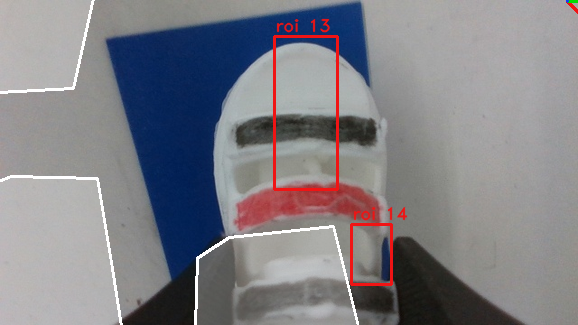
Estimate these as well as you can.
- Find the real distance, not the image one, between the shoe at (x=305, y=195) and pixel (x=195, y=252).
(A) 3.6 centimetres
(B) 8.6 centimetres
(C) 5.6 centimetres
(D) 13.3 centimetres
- B
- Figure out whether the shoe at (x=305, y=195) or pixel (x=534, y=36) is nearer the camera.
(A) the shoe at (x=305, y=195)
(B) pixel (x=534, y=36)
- A
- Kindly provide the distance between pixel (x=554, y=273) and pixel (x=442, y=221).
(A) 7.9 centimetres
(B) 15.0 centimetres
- A
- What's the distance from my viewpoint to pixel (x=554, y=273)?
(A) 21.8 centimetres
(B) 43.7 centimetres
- A
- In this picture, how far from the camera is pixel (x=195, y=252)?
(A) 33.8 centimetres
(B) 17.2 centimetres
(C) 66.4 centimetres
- B
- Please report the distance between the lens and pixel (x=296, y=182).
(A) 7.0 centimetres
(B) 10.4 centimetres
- B
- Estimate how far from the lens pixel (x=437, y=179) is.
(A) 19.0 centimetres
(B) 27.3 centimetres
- A
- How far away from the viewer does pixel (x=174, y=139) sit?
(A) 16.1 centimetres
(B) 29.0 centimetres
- A
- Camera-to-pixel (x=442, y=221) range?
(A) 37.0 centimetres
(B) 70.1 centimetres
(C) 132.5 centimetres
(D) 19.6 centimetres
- D
